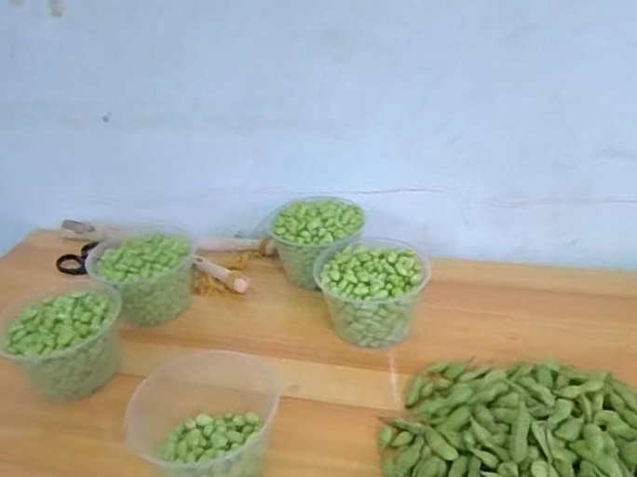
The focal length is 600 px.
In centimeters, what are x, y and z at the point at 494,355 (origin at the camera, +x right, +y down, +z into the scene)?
(17.3, 11.4, 59.1)

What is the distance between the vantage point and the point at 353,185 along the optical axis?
2.416ft

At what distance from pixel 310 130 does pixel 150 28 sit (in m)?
0.218

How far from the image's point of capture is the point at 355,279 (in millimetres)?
591

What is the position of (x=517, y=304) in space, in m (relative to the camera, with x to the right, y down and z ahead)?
(0.213, 0.070, 0.646)

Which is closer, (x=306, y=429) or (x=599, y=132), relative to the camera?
(x=306, y=429)

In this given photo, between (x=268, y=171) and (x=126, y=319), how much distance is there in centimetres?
24.8

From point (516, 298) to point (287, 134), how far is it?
1.056 ft

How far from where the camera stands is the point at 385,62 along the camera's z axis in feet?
2.094

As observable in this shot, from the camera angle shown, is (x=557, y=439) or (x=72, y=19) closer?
(x=557, y=439)

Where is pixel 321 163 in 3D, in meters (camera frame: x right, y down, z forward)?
(0.004, -0.091, 0.733)

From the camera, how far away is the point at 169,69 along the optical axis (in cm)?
71.6

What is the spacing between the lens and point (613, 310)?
0.617 meters

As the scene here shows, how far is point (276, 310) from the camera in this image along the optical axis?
69.2 centimetres

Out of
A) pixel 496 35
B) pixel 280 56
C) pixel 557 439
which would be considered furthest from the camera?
pixel 280 56

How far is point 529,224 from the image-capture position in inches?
27.52

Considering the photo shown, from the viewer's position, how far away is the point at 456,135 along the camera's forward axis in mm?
669

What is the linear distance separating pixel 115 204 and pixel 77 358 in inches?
14.56

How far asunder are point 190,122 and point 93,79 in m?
0.135

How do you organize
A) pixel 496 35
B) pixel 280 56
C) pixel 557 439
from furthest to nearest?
1. pixel 280 56
2. pixel 496 35
3. pixel 557 439

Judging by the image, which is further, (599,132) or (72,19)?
(72,19)

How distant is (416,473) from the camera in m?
0.452

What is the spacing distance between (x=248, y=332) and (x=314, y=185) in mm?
200
